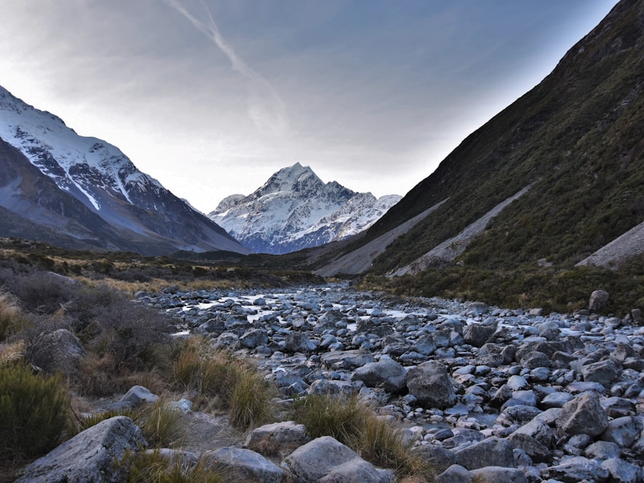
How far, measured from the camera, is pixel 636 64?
40.2 m

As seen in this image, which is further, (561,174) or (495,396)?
(561,174)

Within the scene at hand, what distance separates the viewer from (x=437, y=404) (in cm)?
643

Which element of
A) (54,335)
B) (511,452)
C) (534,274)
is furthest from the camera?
(534,274)

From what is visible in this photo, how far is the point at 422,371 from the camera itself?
23.1ft

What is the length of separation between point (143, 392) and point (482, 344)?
877cm

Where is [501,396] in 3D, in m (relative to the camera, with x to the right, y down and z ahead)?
(3.11, 2.68, 6.50)

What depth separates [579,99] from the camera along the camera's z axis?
4887 centimetres

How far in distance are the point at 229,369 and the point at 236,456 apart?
2.83 metres

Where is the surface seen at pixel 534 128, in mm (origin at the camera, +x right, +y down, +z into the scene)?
(32427, -17232, 57136)

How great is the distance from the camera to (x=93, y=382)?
17.4 ft

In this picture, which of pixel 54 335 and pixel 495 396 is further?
pixel 495 396

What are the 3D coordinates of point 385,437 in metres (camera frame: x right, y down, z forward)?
(0.65, 2.02, 3.91)

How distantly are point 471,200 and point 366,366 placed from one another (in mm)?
47268

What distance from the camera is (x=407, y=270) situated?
135 ft

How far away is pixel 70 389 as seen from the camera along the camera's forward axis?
471 cm

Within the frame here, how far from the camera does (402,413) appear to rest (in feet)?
20.2

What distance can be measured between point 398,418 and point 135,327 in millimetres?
4775

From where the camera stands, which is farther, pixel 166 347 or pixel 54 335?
pixel 166 347

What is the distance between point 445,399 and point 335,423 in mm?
2947

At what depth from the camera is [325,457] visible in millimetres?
3387

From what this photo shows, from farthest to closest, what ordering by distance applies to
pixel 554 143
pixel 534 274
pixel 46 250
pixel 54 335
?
pixel 46 250
pixel 554 143
pixel 534 274
pixel 54 335

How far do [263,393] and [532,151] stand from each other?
52961 millimetres
